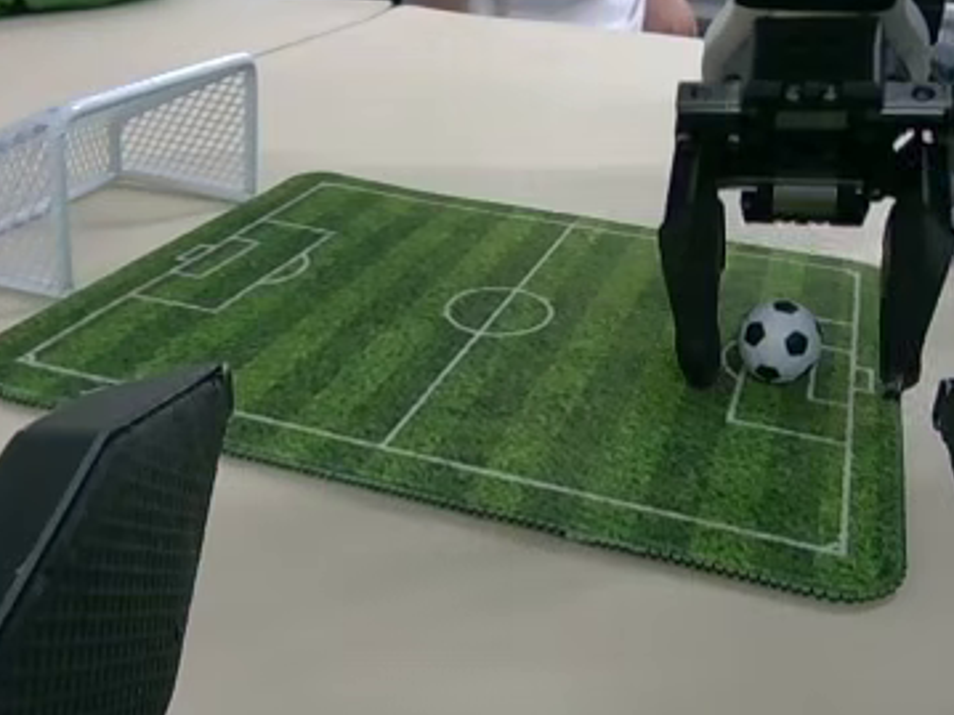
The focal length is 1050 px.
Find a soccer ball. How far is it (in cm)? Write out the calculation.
Location: (782, 333)
Opposite edges: (740, 342), (819, 342)
Span in the image = 819 - 740 = 79 px
Physical span ≈ 2.2 cm
Depth = focal length · physical span / span in the image = 1050 · 2.2 / 79 = 29.2 cm
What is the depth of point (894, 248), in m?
0.279
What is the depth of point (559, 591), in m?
0.202
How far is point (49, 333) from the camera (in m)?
0.286
